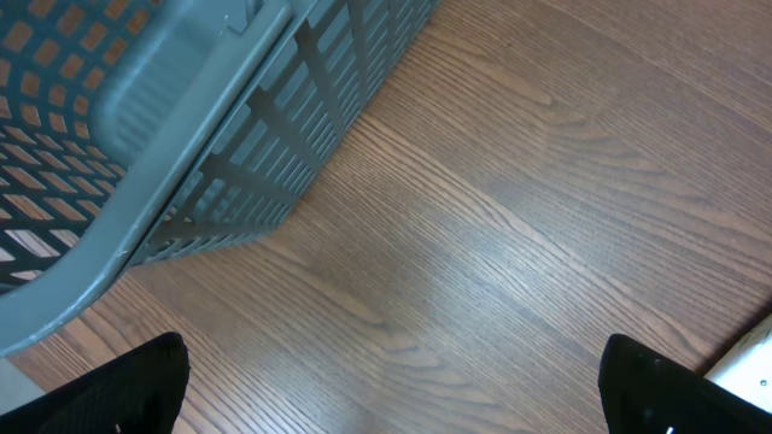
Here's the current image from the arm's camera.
(1) In 3D, how far are the fingertips from the gray basket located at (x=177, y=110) (millimetres)?
Solution: 113 millimetres
